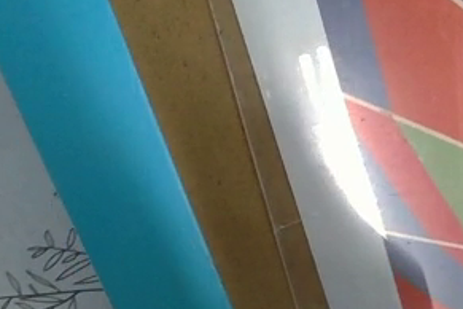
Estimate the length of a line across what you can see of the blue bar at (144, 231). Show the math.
Physical span ≈ 1.9 cm
Endpoints: (93, 256), (191, 210)
Span in pixels = √((191 - 93)² + (256 - 210)²) = 108 px
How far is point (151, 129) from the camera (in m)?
0.114
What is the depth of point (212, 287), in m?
0.125
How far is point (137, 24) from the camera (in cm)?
13.4
